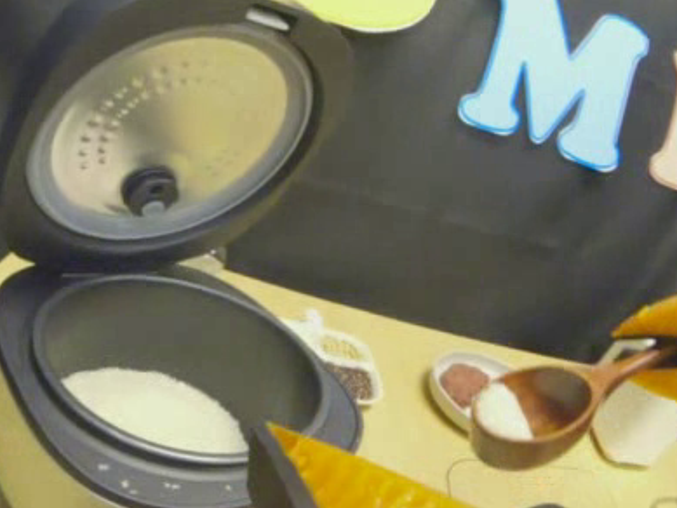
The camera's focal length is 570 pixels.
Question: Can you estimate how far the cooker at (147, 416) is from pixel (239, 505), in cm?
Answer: 19 cm

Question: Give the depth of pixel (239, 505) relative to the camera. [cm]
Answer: The camera is 30 cm from pixel (239, 505).

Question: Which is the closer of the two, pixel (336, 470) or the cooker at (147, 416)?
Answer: Pixel (336, 470) is in front.

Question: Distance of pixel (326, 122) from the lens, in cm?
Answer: Close to 42 cm.

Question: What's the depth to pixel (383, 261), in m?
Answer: 1.02 m.

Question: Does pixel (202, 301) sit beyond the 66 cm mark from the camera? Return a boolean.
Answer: false

